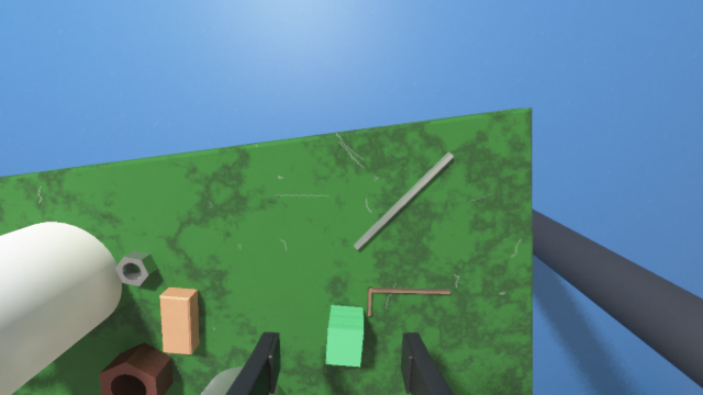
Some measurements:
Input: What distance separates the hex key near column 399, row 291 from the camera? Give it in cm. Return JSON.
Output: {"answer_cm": 22}
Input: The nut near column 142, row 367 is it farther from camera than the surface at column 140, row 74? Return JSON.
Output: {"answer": false}
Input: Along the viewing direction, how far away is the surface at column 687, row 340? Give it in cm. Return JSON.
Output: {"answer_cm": 38}
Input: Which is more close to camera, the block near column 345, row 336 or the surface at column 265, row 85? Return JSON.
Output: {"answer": "block near column 345, row 336"}
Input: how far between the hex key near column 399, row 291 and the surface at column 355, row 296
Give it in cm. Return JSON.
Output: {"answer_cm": 3}
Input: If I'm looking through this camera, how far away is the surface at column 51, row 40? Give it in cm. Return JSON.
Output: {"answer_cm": 94}
